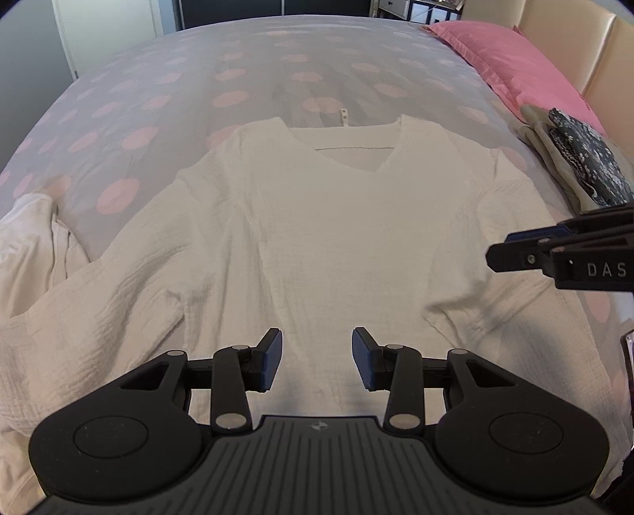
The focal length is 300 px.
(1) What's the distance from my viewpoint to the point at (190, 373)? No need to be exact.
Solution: The point at (190, 373) sits about 9 cm away.
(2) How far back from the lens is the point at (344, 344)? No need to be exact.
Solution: It's roughly 25 cm from the lens.
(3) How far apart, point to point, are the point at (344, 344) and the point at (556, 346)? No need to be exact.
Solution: About 25 cm.
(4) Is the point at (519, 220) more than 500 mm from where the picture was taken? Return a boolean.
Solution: false
